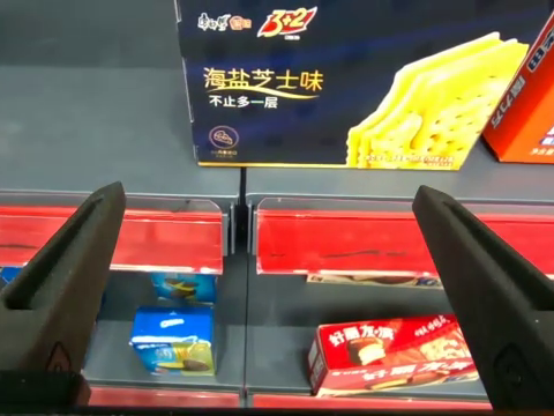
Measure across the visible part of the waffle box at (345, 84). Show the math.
Physical span: about 15.6 cm
Edge pixels: (187, 84), (508, 84)
Span in the image = 508 - 187 = 321 px
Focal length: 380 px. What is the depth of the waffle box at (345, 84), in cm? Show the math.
Distance = focal length * physical span / span in the image = 380 * 15.6 / 321 = 18.5 cm
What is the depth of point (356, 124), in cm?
20.1
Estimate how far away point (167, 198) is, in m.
0.216
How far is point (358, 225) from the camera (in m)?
0.209
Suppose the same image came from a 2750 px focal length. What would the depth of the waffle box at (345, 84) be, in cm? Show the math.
Distance = focal length * physical span / span in the image = 2750 * 15.6 / 321 = 133.6 cm
